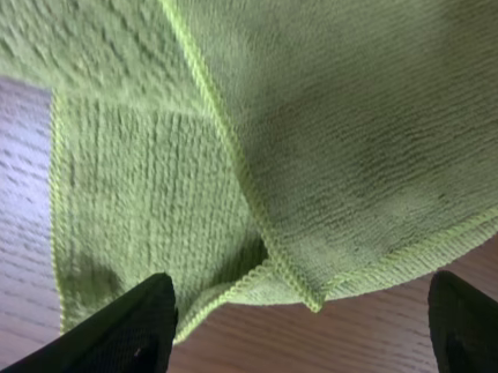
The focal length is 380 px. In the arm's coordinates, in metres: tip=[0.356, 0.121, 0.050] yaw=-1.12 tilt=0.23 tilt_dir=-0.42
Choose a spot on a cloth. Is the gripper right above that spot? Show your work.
Cloth: pixel (321, 111)
Going straight down, the gripper lands at: (275, 223)
Error right in the picture ≈ 0.017 m
Error up in the picture ≈ 0.040 m
Picture right, in the arm's axes = (cos(yaw), sin(yaw)) = (cos(-1.12), sin(-1.12)) = (0.436, -0.900)
Picture up, in the arm's axes = (-sin(yaw), cos(yaw)) = (0.900, 0.436)
Move = error right × picture right + error up × picture up = 0.017 × (0.436, -0.900) + 0.040 × (0.900, 0.436) = (0.043, 0.002) m
New position = tip + move = (0.356, 0.121) + (0.043, 0.002) = (0.399, 0.123) m
Length of the move = √(0.043² + 0.002²) = 0.043 m
Lined up (within 0.02 m)? 0.043 ≥ 0.02, so no
